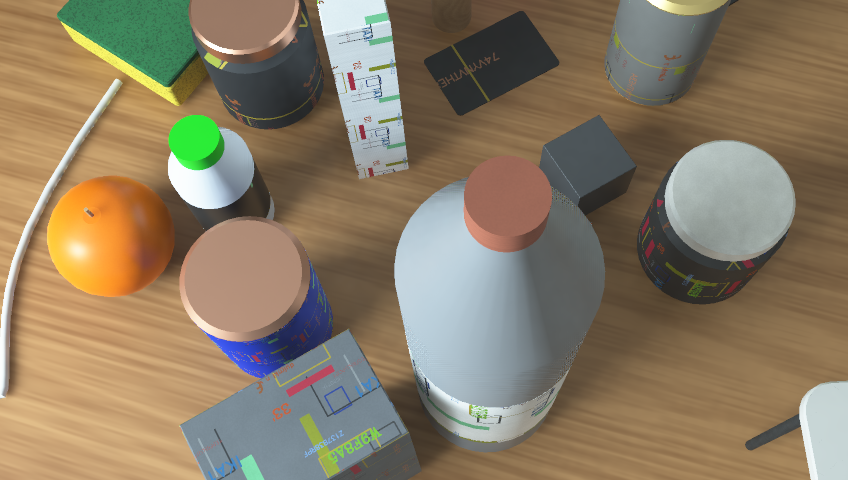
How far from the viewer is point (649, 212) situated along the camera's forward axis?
599mm

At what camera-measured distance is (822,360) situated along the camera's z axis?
0.613 metres

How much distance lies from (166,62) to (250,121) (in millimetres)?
72

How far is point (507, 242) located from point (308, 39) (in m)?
0.344

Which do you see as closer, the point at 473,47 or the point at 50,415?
the point at 50,415

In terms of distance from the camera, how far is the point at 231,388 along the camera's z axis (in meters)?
0.620

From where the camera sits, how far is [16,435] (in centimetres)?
61.5

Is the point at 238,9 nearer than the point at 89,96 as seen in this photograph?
Yes

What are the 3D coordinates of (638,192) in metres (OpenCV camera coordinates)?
(0.148, -0.033, 0.658)

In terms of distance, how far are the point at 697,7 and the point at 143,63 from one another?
375 mm

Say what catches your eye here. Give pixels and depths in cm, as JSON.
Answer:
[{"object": "card", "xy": [491, 62], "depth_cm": 69.7}, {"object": "box", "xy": [306, 424], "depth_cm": 45.5}]

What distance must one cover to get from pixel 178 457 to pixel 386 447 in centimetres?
20.9

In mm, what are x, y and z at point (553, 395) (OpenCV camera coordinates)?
(68, 81, 497)

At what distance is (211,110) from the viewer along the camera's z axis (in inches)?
27.26

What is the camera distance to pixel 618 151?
62.1 centimetres

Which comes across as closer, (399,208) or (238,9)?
(238,9)

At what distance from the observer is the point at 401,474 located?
56.1 cm

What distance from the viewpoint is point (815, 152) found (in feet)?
2.177
